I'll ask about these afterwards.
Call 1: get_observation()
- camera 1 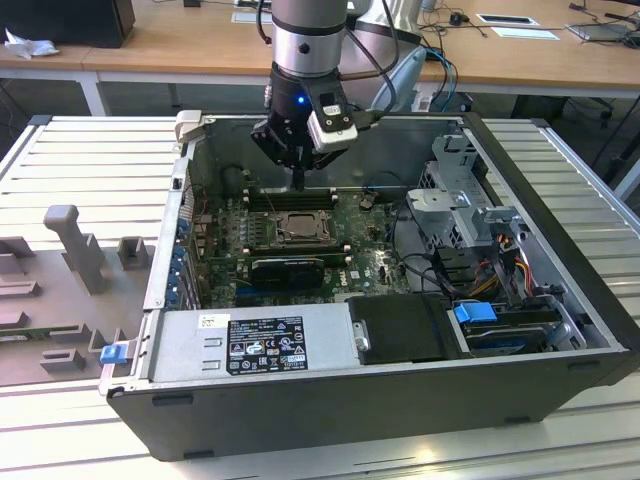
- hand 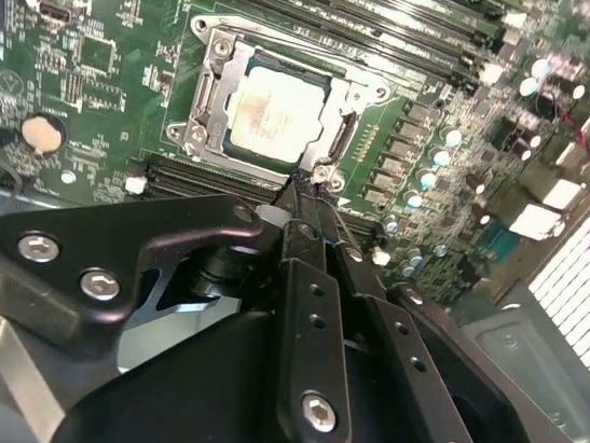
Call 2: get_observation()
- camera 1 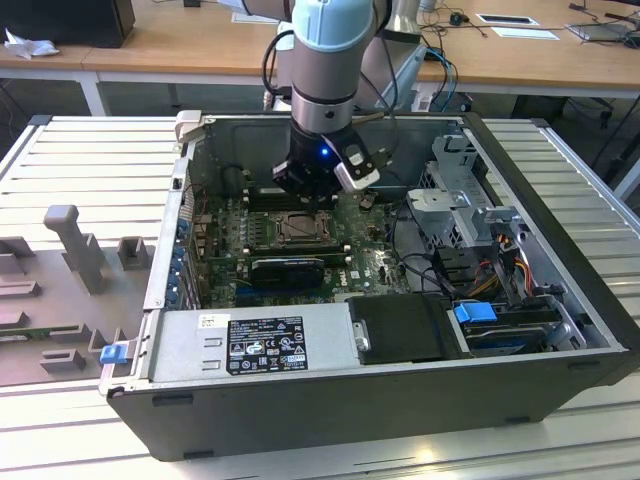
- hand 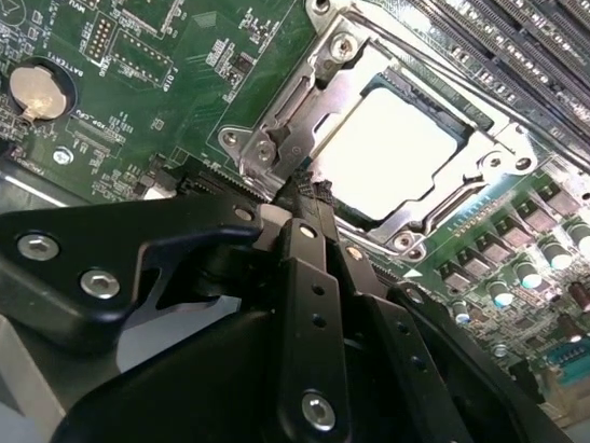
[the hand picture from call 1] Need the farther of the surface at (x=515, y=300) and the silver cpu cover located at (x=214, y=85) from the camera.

It's the surface at (x=515, y=300).

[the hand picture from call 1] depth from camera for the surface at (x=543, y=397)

Roughly 19.9 centimetres from the viewpoint.

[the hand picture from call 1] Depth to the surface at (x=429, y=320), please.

11.0 centimetres, roughly.

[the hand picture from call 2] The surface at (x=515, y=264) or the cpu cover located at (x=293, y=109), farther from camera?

My answer is the surface at (x=515, y=264).

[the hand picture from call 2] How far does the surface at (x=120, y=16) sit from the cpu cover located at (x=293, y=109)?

The distance is about 6.4 centimetres.

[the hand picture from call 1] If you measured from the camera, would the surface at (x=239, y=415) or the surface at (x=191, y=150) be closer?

Pretty sure it's the surface at (x=239, y=415).

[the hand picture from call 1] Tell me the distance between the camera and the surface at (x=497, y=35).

20.0 centimetres.

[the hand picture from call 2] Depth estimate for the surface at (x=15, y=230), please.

The surface at (x=15, y=230) sits about 6.9 centimetres away.

